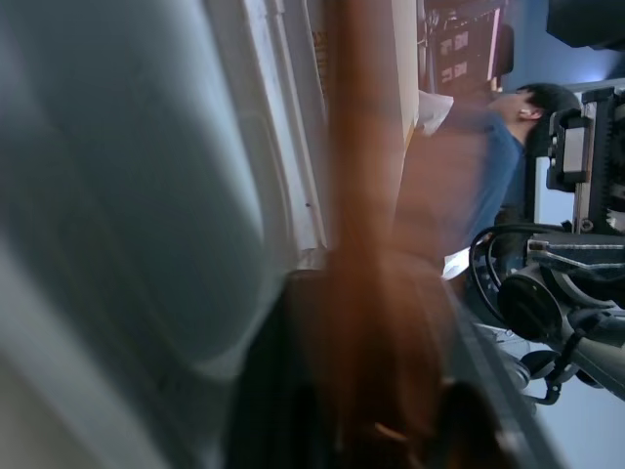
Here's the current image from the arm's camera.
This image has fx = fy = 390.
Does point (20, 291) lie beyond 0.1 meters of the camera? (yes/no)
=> No.
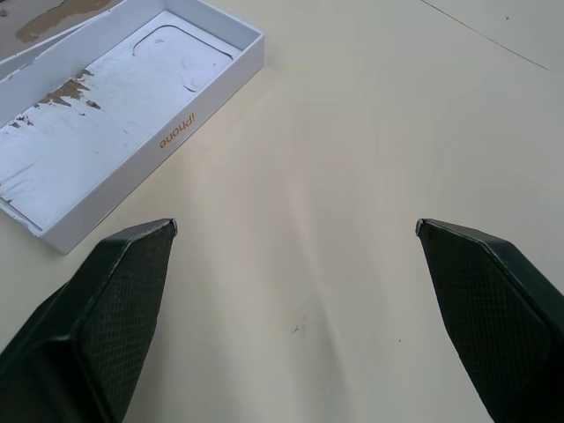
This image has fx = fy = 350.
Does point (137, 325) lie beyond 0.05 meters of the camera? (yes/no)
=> Yes.
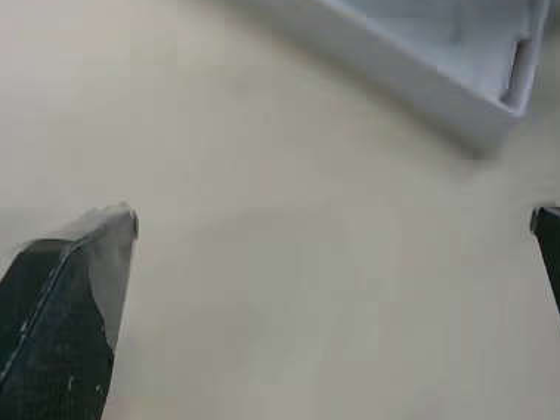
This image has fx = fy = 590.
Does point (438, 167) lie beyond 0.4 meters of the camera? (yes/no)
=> No.
